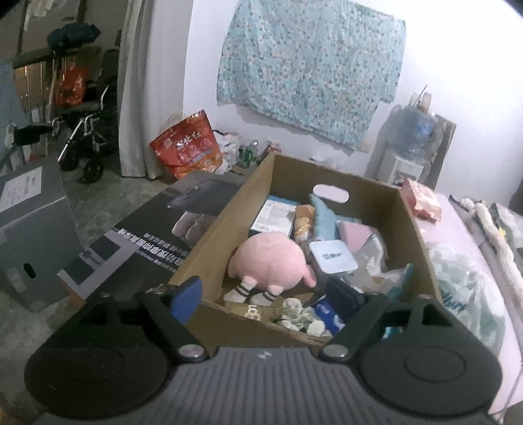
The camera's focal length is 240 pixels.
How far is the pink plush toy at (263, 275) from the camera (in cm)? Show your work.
Actual span ~ 9.2 cm
Edge pixels: (248, 238), (274, 299)
Span in pixels = sqrt((274 - 248)**2 + (299 - 238)**2) = 66 px
Distance from the camera = focal length * actual span / span in pixels = 240 * 9.2 / 66 = 33.5 cm
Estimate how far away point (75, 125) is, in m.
1.14
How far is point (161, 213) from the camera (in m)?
0.55
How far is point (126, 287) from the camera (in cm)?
36.6
